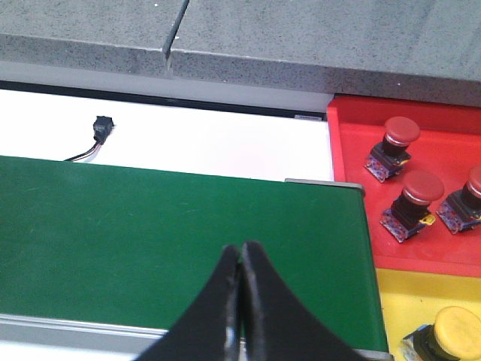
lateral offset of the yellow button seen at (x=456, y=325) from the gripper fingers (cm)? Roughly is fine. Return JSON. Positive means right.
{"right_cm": 16}
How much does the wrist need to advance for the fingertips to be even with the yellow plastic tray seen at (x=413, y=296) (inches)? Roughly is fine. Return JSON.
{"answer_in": 8}
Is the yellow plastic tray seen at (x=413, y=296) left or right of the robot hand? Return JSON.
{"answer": "right"}
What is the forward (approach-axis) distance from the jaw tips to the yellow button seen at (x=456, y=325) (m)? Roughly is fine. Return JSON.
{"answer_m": 0.12}
